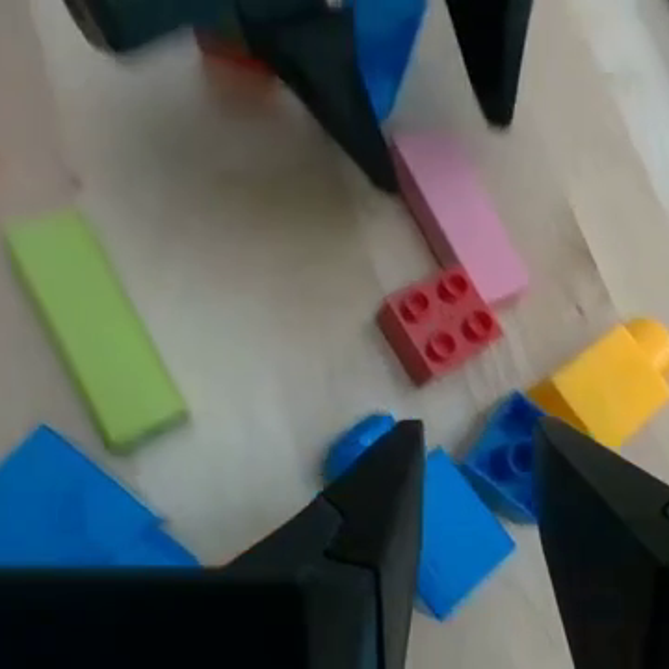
Comparing the small blue square brick seen at (469, 545) with the small red studded brick seen at (439, 326), the object farther away from the gripper's fingertips is the small red studded brick.
Gripper direction (vertical, image) to get closer to the light green bar seen at (60, 259): up.
The small blue square brick seen at (469, 545), as compared with the light green bar seen at (60, 259), is found further to the right in the image.
